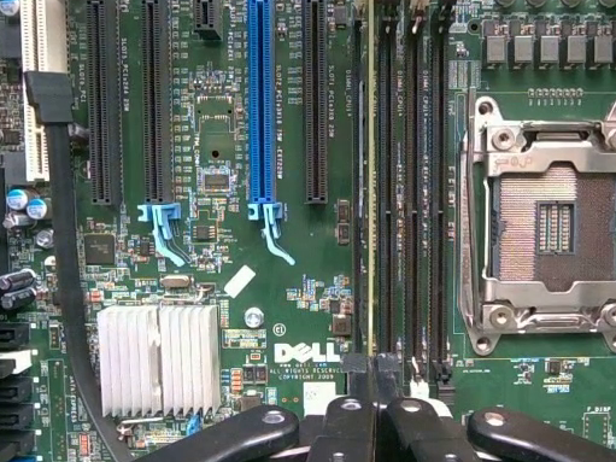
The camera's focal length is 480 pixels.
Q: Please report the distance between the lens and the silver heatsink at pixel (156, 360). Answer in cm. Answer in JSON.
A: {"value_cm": 18.9}
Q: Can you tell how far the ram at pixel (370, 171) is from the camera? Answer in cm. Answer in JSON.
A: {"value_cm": 18.1}
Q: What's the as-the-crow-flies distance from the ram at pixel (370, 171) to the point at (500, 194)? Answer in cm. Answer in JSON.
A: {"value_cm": 5.3}
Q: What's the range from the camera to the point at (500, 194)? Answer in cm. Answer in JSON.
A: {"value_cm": 18.4}
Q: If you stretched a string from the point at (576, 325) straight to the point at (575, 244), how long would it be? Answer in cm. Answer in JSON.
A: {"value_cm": 3.3}
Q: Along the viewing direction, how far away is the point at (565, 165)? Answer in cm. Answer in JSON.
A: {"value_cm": 18.2}
